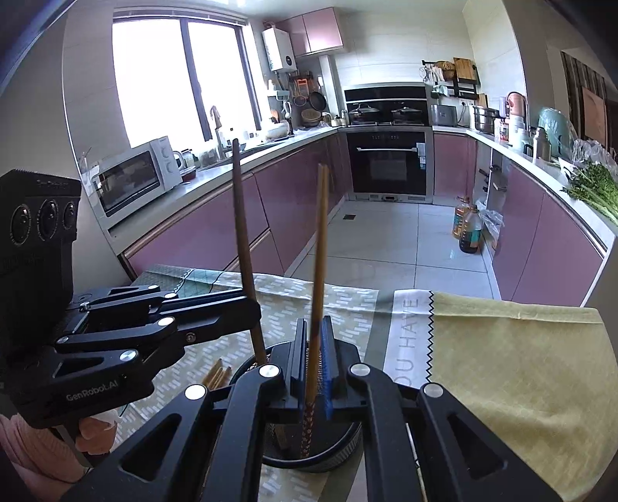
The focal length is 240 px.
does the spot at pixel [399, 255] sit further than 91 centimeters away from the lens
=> yes
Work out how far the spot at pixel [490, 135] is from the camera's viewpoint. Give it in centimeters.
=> The depth is 115.2 centimeters.
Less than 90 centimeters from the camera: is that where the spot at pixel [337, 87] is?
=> no
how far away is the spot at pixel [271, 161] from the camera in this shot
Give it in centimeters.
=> 116.8 centimeters from the camera.
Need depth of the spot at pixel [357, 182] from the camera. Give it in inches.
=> That's 88.2 inches.
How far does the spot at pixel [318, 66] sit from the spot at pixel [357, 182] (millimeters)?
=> 1495 millimeters
